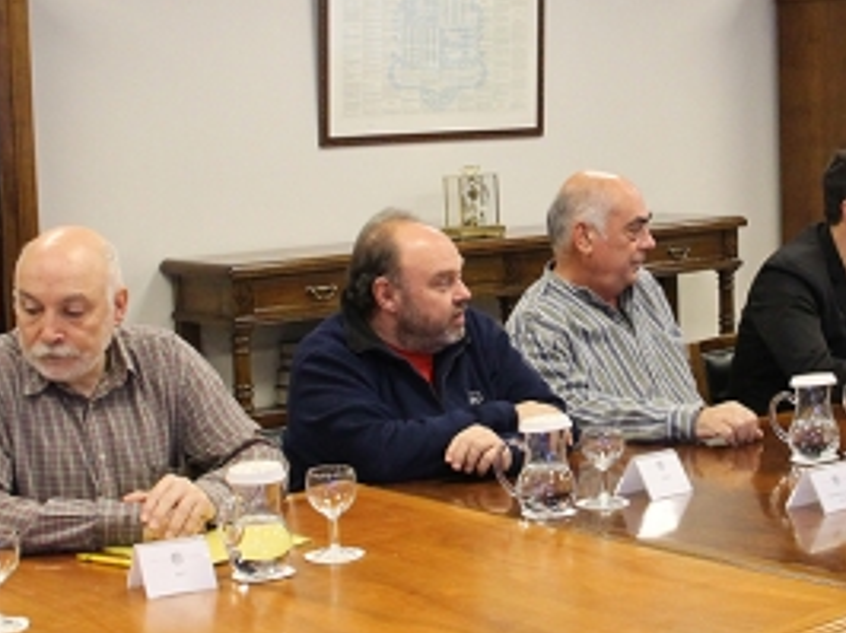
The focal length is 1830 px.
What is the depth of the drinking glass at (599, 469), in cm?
302.0
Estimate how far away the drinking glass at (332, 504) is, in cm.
267.2
